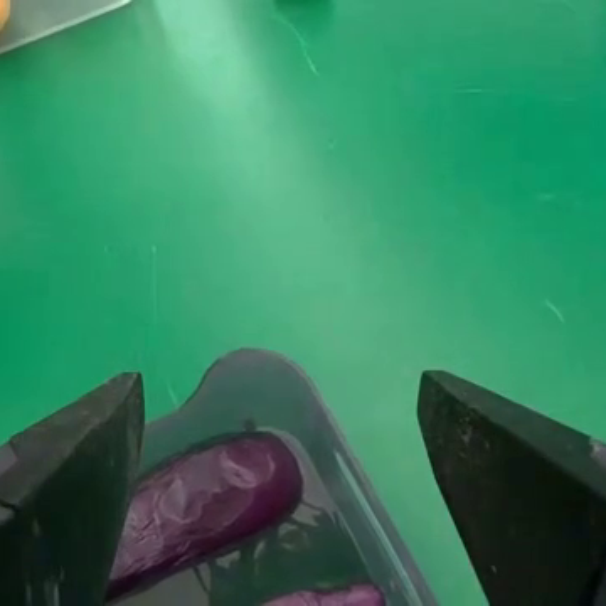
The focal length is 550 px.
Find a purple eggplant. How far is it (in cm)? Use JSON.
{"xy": [204, 495], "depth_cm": 22.5}
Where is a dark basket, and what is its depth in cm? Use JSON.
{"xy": [256, 364], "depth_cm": 19.0}
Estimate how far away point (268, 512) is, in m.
0.233
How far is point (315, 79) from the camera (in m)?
0.351
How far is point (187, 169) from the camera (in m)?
0.338
